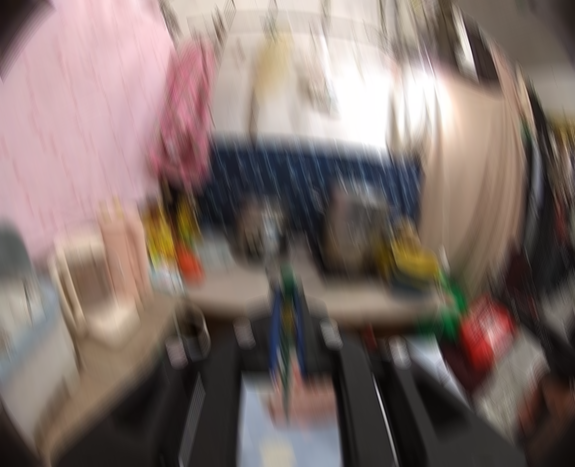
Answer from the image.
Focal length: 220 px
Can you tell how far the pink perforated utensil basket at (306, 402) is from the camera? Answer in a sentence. The pink perforated utensil basket at (306, 402) sits 11.6 in from the camera.
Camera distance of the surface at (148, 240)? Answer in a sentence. The z-distance from the camera to the surface at (148, 240) is 28.9 in.
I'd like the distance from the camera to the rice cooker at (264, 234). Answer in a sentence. From the lens, the rice cooker at (264, 234) is about 34.4 in away.
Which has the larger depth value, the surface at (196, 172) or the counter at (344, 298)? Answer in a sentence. Depth comparison of the surface at (196, 172) and the counter at (344, 298): the farther is the surface at (196, 172).
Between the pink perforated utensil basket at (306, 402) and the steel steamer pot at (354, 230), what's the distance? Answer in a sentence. The pink perforated utensil basket at (306, 402) and the steel steamer pot at (354, 230) sit about 24.5 in from each other.
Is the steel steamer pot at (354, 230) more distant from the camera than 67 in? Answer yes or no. No
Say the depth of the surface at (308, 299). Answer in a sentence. The surface at (308, 299) has a depth from the camera of 28.6 in.
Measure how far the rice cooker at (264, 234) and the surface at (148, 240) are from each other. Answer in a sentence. The distance from the rice cooker at (264, 234) to the surface at (148, 240) is 18.4 in.
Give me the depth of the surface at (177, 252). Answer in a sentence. From where the picture was taken, the surface at (177, 252) is about 30.9 in away.
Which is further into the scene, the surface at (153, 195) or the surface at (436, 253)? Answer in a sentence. Of the surface at (153, 195) and the surface at (436, 253), the more remote from the camera is the surface at (436, 253).
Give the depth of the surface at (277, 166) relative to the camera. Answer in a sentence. The estimated depth of the surface at (277, 166) from the camera is 42.3 in.
